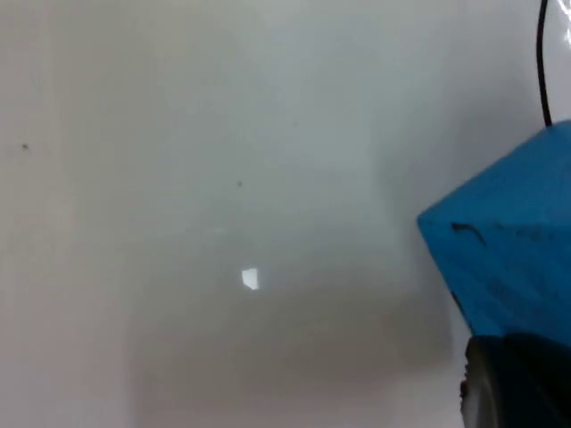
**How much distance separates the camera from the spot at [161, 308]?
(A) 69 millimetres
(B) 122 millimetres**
B

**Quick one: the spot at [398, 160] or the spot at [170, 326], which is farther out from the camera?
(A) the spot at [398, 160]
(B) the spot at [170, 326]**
A

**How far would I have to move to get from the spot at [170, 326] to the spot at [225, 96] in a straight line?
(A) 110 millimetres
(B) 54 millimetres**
B

